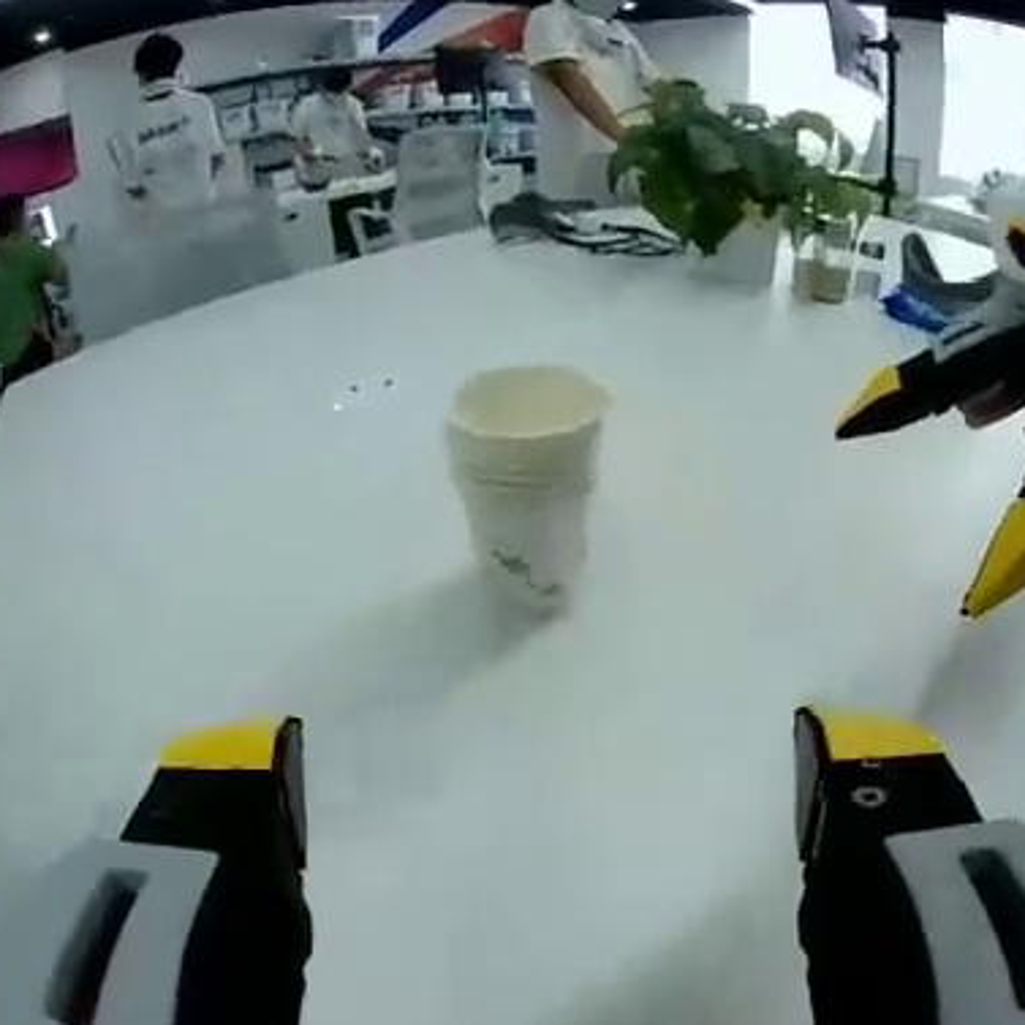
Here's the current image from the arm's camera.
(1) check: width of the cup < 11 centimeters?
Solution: Yes
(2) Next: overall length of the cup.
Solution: Maybe 11.9 centimeters.
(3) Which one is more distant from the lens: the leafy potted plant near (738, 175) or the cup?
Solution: The leafy potted plant.
